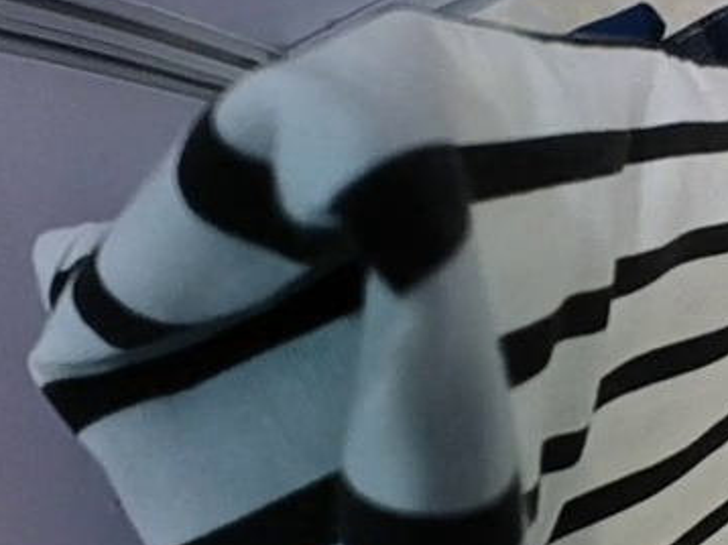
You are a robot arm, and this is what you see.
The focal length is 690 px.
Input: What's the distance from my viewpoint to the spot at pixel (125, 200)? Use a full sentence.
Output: In this image, the depth of the spot at pixel (125, 200) is roughly 13.8 in.
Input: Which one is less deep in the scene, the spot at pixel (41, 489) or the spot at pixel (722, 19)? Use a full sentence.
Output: In this photo, of the spot at pixel (41, 489) and the spot at pixel (722, 19), the one closer to the camera is the spot at pixel (722, 19).
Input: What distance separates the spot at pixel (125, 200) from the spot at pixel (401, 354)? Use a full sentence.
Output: A straight line from the spot at pixel (125, 200) to the spot at pixel (401, 354) would be 12.6 in long.
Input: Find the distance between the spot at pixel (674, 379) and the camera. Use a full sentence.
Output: Relative to the camera, the spot at pixel (674, 379) sits at a depth of 5.0 in.
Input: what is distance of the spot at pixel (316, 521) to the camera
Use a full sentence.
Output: From the lens, the spot at pixel (316, 521) is about 2.8 in away.
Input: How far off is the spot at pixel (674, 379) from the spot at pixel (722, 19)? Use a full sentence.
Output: distance from the spot at pixel (722, 19) to the spot at pixel (674, 379) is roughly 4.7 in
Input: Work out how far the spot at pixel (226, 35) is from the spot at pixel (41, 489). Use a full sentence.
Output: The spot at pixel (226, 35) and the spot at pixel (41, 489) are 10.3 in apart.
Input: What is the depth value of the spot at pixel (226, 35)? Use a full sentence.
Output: From where the picture was taken, the spot at pixel (226, 35) is about 15.1 in away.
